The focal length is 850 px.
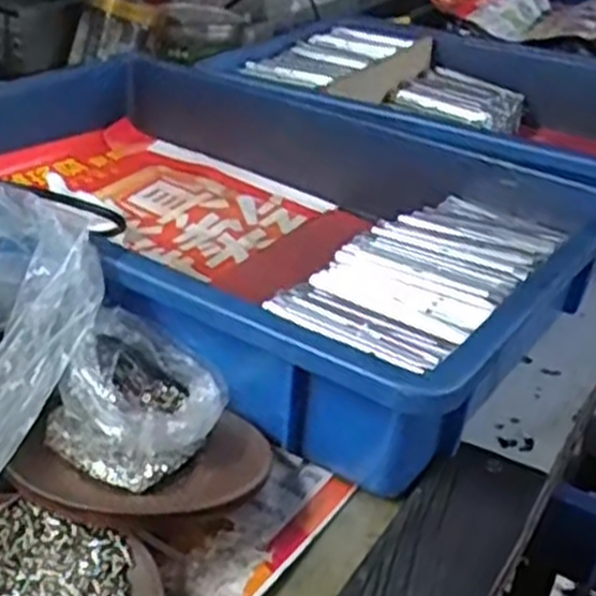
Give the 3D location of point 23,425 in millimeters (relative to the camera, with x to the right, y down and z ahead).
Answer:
(-113, 52, 345)

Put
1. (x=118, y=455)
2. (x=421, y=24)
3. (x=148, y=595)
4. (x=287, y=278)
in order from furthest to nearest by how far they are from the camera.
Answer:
(x=421, y=24) > (x=287, y=278) > (x=118, y=455) > (x=148, y=595)

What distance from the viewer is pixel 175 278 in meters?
0.395

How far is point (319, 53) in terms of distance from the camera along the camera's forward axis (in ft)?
2.695

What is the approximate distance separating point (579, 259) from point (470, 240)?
73 millimetres

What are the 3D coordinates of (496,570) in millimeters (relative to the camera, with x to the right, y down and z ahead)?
(80, 110, 350)

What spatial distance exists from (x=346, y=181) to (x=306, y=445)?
0.290 meters

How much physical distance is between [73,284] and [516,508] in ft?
0.728

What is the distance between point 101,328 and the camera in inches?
16.05

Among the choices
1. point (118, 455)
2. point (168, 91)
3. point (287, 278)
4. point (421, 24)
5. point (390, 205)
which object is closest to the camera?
point (118, 455)

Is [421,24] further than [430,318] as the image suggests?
Yes

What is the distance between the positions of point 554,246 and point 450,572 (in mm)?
251

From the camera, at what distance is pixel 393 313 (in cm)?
45.3

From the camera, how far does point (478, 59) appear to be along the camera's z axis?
890 millimetres

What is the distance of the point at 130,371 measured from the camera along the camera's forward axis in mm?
421

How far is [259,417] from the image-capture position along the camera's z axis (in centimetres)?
40.9

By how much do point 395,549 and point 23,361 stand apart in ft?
0.587

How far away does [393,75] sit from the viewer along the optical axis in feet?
2.715

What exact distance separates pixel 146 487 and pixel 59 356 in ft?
0.228

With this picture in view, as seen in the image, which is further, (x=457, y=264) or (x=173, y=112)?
(x=173, y=112)

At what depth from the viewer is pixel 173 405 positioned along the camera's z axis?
0.412 meters

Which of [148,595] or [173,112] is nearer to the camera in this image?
[148,595]

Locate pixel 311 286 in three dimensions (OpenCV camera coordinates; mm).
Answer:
(7, -6, 454)
